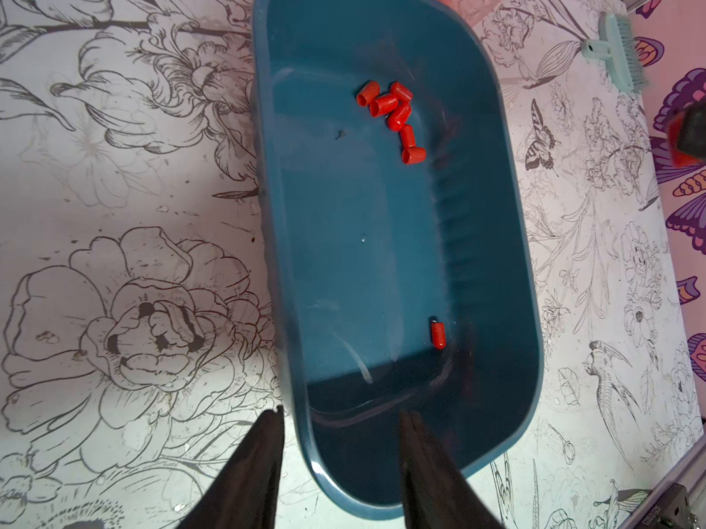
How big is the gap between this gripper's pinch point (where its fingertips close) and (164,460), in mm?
104

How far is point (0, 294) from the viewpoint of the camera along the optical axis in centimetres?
11.6

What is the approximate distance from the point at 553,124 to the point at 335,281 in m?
0.35

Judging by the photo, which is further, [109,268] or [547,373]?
[547,373]

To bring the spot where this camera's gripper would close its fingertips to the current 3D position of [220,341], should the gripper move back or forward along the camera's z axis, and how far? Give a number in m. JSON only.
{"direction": "forward", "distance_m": 0.061}

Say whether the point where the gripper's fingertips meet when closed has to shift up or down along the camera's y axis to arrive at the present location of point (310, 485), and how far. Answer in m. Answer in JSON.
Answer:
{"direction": "down", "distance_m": 0.071}

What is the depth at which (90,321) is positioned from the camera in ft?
0.43

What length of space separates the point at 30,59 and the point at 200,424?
179 mm

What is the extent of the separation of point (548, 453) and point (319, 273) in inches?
11.07

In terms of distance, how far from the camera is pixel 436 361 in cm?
22.6

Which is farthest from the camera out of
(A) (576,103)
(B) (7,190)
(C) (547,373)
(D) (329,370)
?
(A) (576,103)

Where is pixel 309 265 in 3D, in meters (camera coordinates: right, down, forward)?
(-0.027, 0.000, 0.184)

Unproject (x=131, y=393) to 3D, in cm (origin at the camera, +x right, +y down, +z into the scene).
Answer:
(-10.4, 5.7, 13.5)

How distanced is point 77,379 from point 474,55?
27.1cm

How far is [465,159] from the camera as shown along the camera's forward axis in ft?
0.71

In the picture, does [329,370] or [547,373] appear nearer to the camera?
[329,370]

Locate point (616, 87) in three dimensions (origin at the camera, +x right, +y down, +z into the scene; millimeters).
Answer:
(412, -260, 479)

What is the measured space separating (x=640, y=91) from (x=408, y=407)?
67.1 cm

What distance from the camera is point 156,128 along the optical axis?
0.15 metres

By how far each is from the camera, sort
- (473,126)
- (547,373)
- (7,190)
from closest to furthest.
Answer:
1. (7,190)
2. (473,126)
3. (547,373)

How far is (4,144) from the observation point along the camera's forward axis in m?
0.12

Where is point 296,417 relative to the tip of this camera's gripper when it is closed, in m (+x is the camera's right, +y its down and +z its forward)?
(-0.016, 0.001, 0.009)

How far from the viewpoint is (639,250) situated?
0.45 metres

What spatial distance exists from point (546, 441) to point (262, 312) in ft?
0.97

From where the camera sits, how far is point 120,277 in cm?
13.7

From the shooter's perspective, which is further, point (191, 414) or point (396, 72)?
point (396, 72)

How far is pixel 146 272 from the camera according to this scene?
0.14 metres
